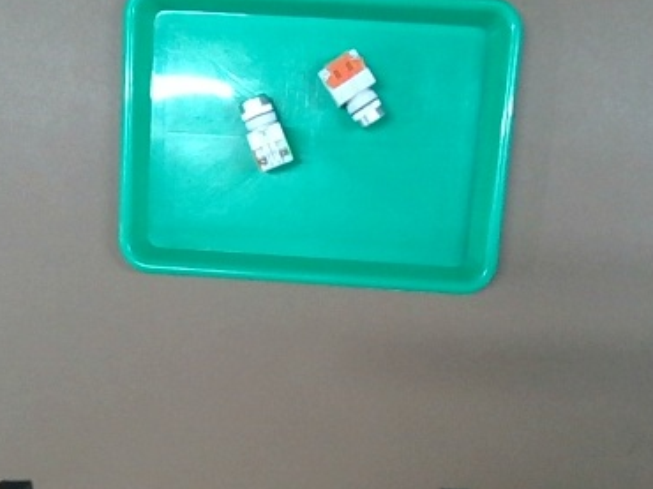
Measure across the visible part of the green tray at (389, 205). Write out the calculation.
Physical size ~ 33.7 cm
Edge pixels: (123, 126), (509, 146)
Size in the image = sqrt((509 - 123)**2 + (146 - 126)**2) = 387 px
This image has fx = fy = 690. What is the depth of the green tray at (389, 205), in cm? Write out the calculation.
Distance from the camera = focal length * physical size / size in the image = 690 * 33.7 / 387 = 60.1 cm
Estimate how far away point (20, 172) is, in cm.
63.4
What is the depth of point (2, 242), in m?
0.65
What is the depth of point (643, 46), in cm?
59.1
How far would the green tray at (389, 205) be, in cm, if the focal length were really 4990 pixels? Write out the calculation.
Distance from the camera = focal length * physical size / size in the image = 4990 * 33.7 / 387 = 434.5 cm
